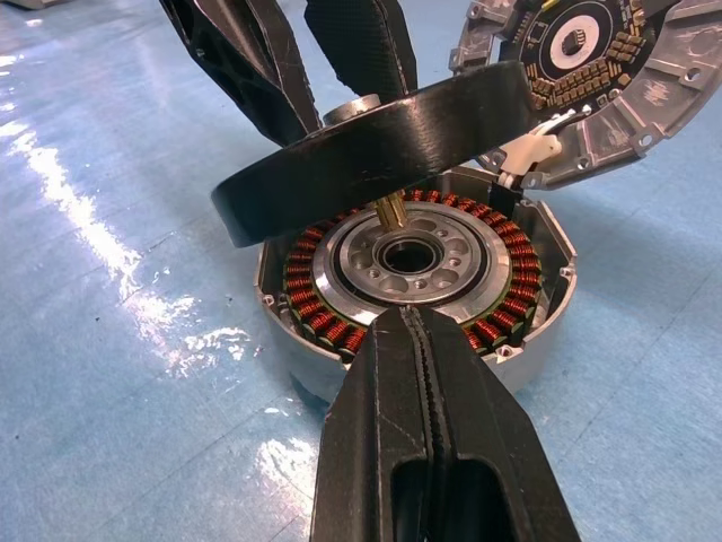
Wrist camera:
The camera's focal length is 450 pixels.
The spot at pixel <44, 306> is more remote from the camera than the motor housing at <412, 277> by 5.9 cm.
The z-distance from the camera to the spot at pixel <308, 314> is 12.1 cm.
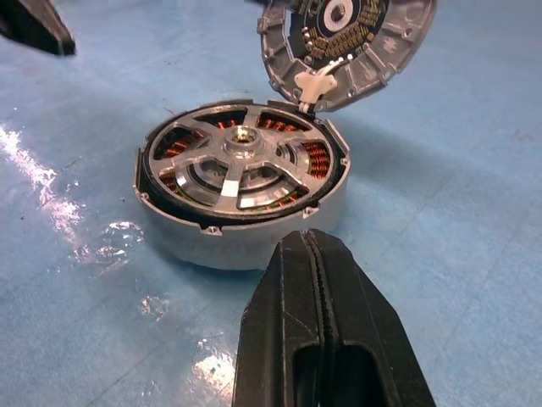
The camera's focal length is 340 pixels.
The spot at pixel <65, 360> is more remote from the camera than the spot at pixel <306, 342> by 6.4 cm.
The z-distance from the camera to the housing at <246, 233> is 12.6 cm.
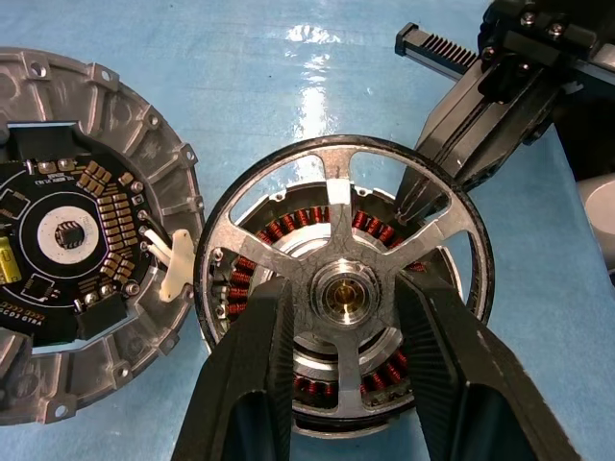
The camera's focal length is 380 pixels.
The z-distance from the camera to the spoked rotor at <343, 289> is 9.7 cm.
